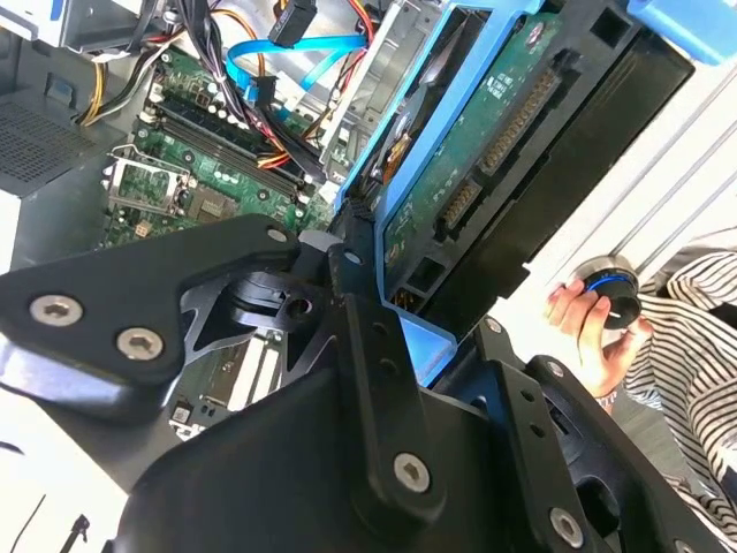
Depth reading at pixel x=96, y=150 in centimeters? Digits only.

37.8

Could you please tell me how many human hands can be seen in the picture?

One human hand can be seen.

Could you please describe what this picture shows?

A black gripper is in front of an open computer case with green circuit boards, coloured cables and blue plastic parts, while someone in striped clothing holds a round black object at the right.

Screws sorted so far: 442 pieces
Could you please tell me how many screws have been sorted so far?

442 pieces

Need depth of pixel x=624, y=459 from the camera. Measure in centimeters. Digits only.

9.2

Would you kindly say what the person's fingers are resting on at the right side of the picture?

The fingers are resting on a round black knob-like object.

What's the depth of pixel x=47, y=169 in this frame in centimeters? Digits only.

32.9

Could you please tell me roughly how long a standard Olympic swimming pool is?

About 50 metres

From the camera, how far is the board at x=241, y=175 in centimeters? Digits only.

42.9

